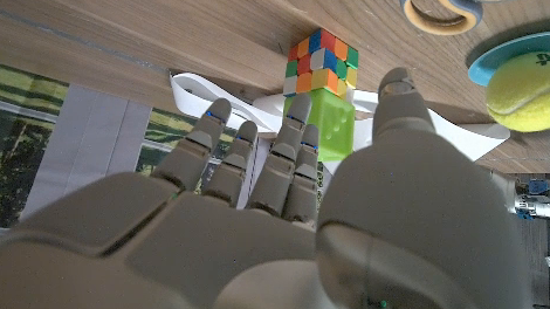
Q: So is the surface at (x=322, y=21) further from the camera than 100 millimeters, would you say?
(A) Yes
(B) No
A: A
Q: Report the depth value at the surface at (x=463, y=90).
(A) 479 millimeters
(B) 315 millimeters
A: B
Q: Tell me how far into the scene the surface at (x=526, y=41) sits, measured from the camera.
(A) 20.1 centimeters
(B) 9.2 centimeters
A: A
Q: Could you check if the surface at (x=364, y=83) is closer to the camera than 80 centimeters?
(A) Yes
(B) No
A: A
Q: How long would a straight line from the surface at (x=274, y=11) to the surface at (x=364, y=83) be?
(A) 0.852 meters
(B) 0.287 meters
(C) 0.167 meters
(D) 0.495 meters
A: C
